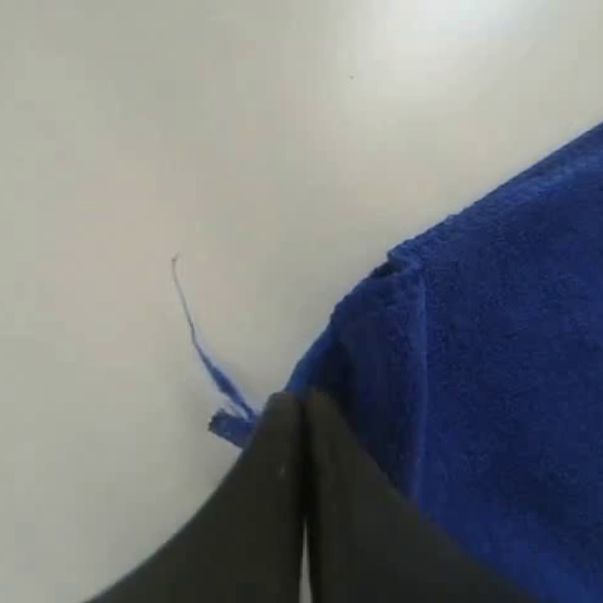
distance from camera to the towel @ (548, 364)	16 cm
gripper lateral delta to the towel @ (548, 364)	6 cm right
